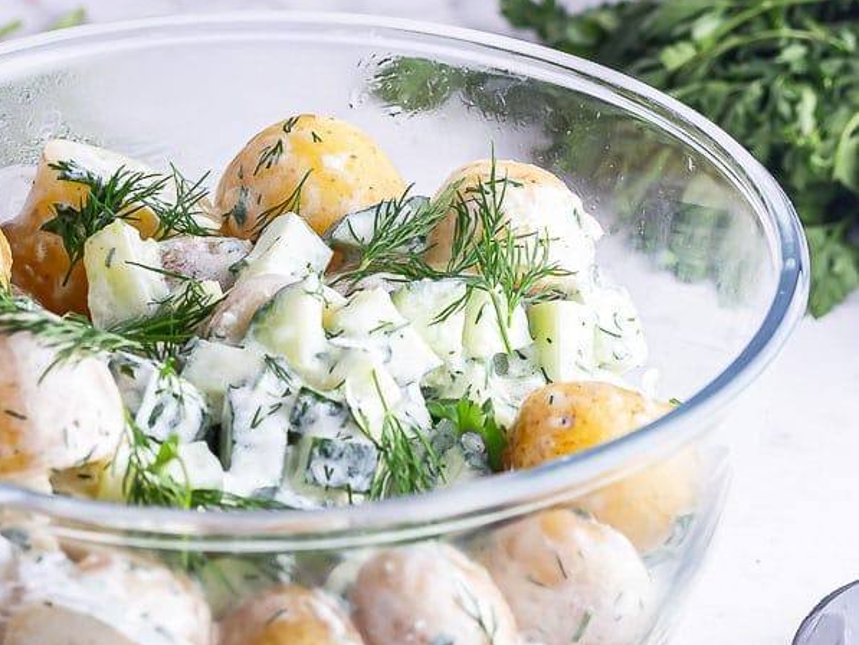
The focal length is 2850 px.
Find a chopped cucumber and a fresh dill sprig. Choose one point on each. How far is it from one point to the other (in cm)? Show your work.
Chopped cucumber: at (255, 436), depth ≈ 58.1 cm
Fresh dill sprig: at (75, 326), depth ≈ 57.6 cm
Gap in the image plane ≈ 4.3 cm
Depth gap = 58.1 - 57.6 = 0.5 cm
Distance = √(gap in the image plane² + depth gap²) = √(4.3² + 0.5²) = 4.3 cm
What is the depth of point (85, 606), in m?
0.531
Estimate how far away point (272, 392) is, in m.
0.586
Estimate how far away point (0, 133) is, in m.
0.716
